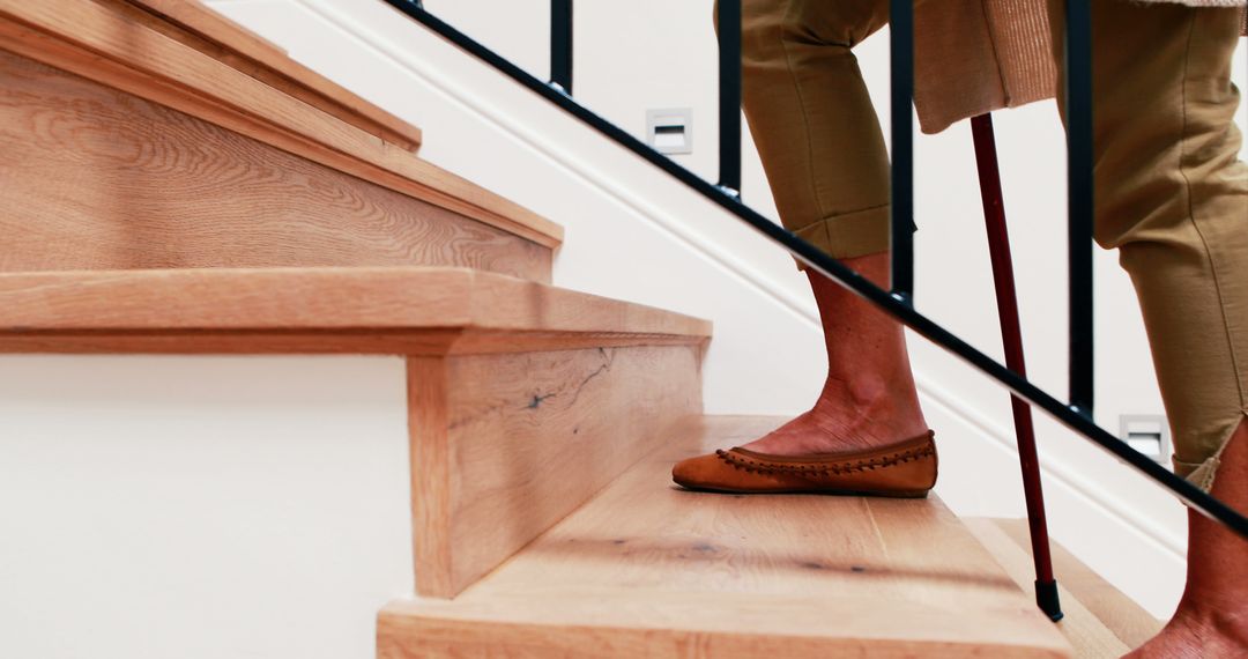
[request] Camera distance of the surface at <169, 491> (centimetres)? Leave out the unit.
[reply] 73.7
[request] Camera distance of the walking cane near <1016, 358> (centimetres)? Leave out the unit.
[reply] 116.1
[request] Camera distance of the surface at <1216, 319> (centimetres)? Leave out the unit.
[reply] 77.6
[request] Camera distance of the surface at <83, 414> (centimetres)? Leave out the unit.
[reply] 74.5
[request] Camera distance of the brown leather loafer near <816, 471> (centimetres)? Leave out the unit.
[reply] 101.2
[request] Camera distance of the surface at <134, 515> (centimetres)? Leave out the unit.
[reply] 73.9
